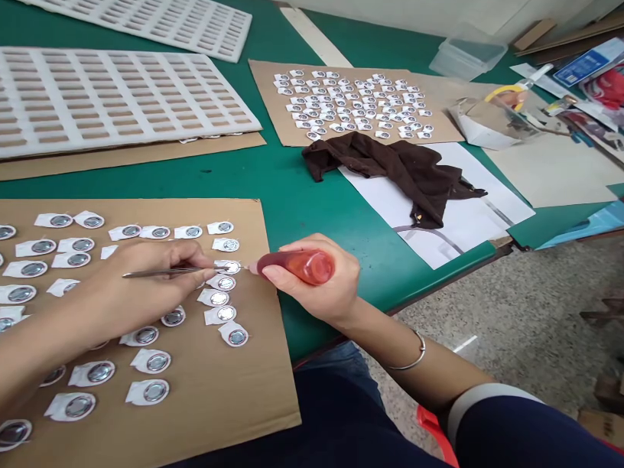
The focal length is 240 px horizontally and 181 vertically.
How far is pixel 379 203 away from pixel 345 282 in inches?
9.39

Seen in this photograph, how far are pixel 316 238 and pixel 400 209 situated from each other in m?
0.238

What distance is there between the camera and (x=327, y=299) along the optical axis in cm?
21.0

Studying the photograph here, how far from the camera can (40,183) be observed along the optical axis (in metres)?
0.259

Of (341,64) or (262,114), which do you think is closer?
(262,114)

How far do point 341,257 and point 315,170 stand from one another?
0.236 meters

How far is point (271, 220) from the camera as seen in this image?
0.321m

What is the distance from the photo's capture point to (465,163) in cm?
51.0

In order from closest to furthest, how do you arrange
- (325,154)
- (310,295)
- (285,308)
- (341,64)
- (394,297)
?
(310,295), (285,308), (394,297), (325,154), (341,64)

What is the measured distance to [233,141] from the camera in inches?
14.46

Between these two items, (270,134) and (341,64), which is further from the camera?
(341,64)

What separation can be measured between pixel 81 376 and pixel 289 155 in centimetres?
41.6

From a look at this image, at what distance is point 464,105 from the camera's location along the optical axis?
0.607 metres

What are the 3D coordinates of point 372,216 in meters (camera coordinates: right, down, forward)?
(0.096, -0.038, 0.383)

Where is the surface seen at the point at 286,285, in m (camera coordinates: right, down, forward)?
(-0.021, 0.056, 0.196)

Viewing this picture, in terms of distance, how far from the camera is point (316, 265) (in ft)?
0.632

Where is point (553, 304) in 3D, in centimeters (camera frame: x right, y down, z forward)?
(165.8, 63.8, 179.1)

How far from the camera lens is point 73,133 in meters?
0.275

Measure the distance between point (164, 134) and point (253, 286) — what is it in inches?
12.05

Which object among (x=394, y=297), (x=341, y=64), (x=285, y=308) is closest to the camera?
(x=285, y=308)

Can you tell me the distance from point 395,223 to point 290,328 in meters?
0.259

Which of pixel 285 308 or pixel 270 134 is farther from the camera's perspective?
pixel 270 134

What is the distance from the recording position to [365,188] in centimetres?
40.7
